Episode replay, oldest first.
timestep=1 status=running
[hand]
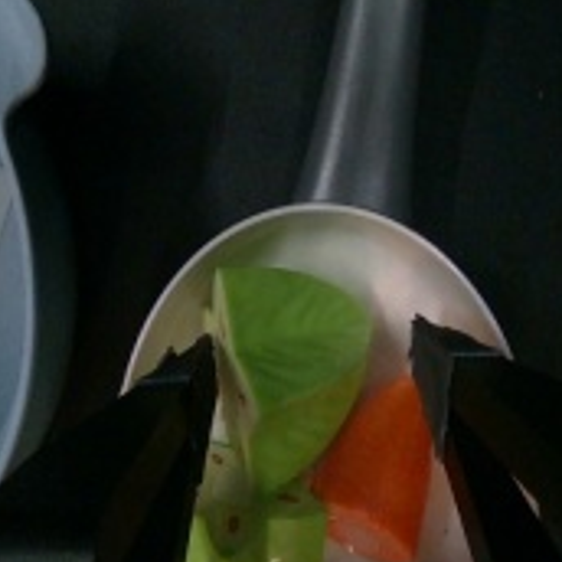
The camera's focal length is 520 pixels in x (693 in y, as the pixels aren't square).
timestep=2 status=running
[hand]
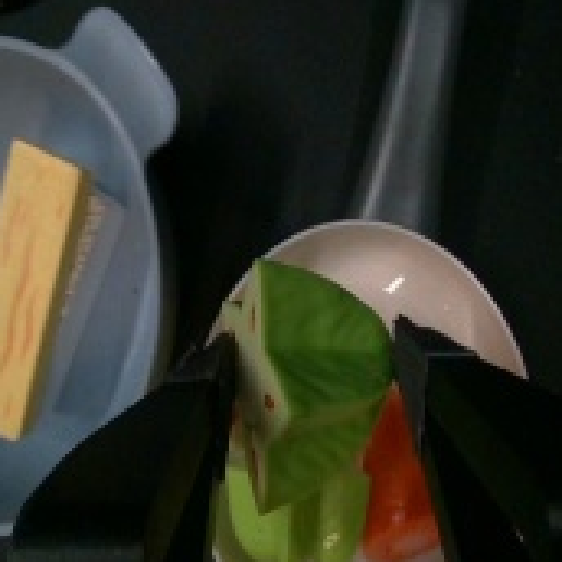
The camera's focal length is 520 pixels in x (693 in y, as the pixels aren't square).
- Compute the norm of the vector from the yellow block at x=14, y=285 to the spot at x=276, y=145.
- 9.7 cm.
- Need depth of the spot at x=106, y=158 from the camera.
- 18.5 cm.
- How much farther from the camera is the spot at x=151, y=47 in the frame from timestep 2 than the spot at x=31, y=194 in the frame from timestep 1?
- 8.9 cm.
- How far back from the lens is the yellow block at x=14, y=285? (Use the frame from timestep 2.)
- 16.4 cm.
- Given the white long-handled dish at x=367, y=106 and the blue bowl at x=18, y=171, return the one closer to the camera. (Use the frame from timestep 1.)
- The blue bowl.
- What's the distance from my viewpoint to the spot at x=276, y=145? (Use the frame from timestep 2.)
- 19.5 cm.
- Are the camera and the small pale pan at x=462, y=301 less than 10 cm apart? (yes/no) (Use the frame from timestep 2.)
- No.
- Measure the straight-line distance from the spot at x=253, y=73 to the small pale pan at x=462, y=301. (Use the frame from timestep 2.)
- 10.0 cm.
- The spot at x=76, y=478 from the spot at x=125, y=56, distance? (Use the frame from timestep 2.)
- 9.8 cm.
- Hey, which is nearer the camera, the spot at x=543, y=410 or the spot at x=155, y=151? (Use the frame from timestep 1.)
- The spot at x=543, y=410.
